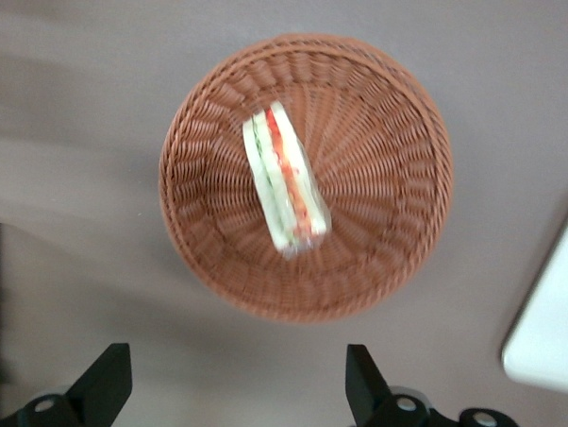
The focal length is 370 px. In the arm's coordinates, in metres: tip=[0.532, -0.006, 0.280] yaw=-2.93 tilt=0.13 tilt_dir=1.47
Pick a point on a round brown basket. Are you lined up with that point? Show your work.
Round brown basket: at (393, 123)
Spot straight below the gripper: (265, 211)
Gap right in the image ~ 0.133 m
Gap up in the image ~ 0.096 m
Image right, in the arm's axes = (cos(yaw), sin(yaw)) = (cos(-2.93), sin(-2.93)) = (-0.978, -0.210)
Image up, in the arm's axes = (-sin(yaw), cos(yaw)) = (0.210, -0.978)
Move = gap right * image right + gap up * image up = 0.133 * (-0.978, -0.210) + 0.096 * (0.210, -0.978) = (-0.110, -0.122) m
New position = tip + move = (0.532, -0.006) + (-0.110, -0.122) = (0.422, -0.128) m
Distance to move = sqrt((-0.110)**2 + (-0.122)**2) = 0.164 m
Lined up (within 0.02 m)? 0.164 >= 0.02, so no
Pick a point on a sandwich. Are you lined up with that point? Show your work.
Sandwich: at (285, 179)
Spot straight below the gripper: (265, 211)
Gap right in the image ~ 0.021 m
Gap up in the image ~ 0.049 m
Image right, in the arm's axes = (cos(yaw), sin(yaw)) = (cos(-2.93), sin(-2.93)) = (-0.978, -0.210)
Image up, in the arm's axes = (-sin(yaw), cos(yaw)) = (0.210, -0.978)
Move = gap right * image right + gap up * image up = 0.021 * (-0.978, -0.210) + 0.049 * (0.210, -0.978) = (-0.010, -0.052) m
New position = tip + move = (0.532, -0.006) + (-0.010, -0.052) = (0.522, -0.058) m
Distance to move = sqrt((-0.010)**2 + (-0.052)**2) = 0.053 m
Lined up (within 0.02 m)? 0.053 >= 0.02, so no
